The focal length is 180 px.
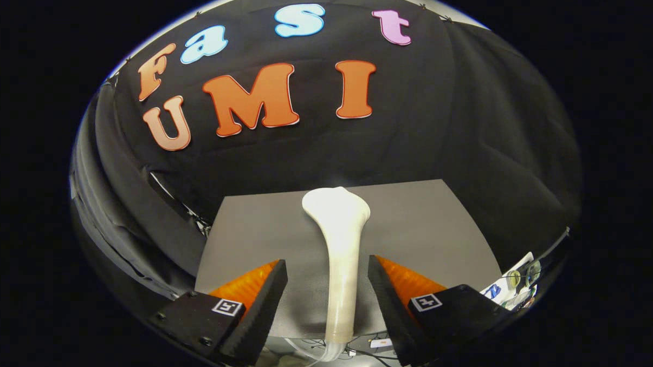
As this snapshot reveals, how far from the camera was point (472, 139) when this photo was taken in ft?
2.207

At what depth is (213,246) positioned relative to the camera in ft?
0.828

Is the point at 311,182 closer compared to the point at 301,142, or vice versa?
the point at 301,142

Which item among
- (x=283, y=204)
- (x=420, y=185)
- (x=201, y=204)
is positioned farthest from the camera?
(x=201, y=204)

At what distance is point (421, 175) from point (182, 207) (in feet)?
5.748

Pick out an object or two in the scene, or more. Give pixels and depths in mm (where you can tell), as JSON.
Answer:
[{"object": "grey board", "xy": [420, 222], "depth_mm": 319}, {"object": "steamer", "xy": [341, 249]}]

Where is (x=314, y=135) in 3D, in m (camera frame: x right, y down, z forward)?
(-0.058, -0.261, 0.811)

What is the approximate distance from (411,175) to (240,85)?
3.649ft

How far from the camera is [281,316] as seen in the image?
0.176m

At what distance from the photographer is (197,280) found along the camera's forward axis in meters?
0.193

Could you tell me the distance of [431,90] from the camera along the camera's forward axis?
66.9 cm

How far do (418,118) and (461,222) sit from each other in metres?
0.709

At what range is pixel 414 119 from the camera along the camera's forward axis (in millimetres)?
797

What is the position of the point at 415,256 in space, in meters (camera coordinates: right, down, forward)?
(0.159, 0.146, 0.261)

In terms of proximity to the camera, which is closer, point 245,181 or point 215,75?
point 215,75

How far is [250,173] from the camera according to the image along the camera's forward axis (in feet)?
2.942

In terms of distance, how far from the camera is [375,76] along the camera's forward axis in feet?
2.059

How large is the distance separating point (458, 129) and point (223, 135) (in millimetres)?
1219
